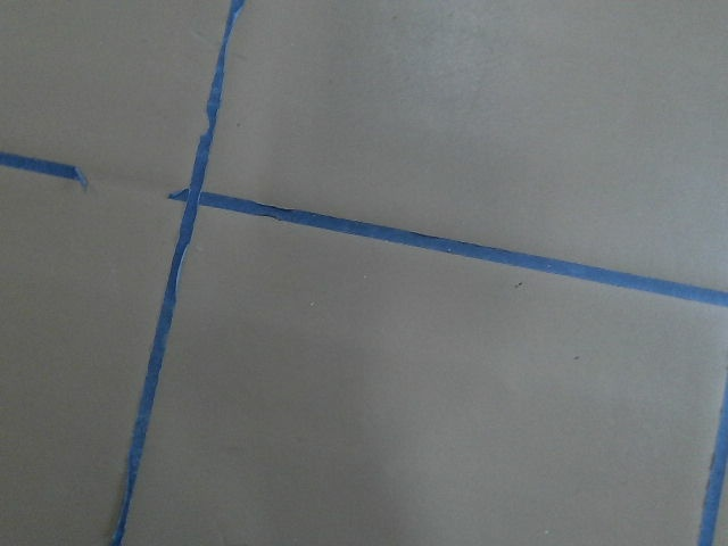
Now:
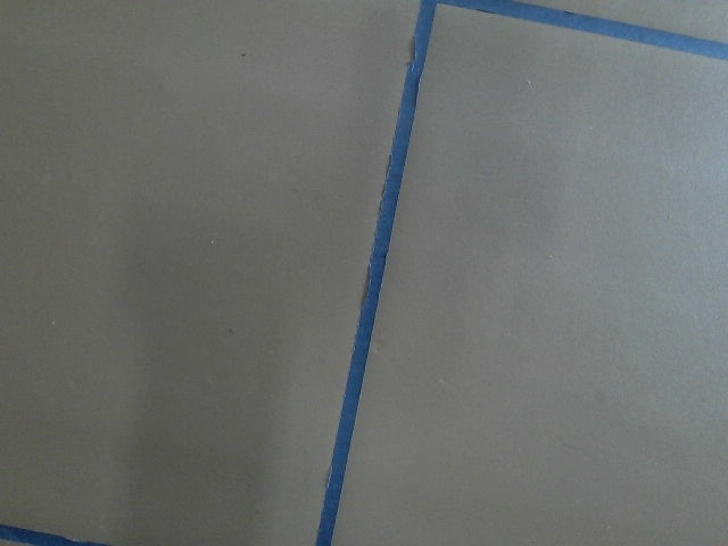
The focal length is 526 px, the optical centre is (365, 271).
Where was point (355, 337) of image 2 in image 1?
out of view
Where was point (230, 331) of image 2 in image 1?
out of view
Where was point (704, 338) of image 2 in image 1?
out of view
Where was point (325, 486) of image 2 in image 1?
out of view
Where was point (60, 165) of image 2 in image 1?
[406, 454]
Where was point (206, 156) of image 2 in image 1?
[541, 447]
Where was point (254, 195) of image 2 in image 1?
[585, 484]
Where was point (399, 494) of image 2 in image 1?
out of view
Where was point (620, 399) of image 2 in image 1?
out of view
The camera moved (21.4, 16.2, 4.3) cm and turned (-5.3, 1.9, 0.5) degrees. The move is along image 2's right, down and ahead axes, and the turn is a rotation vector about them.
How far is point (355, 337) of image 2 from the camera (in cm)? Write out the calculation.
In image 1: out of view, so can't triangulate
Depth ~ 34.5 cm
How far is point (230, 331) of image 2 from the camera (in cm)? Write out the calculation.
In image 1: out of view, so can't triangulate
Depth ~ 34.4 cm
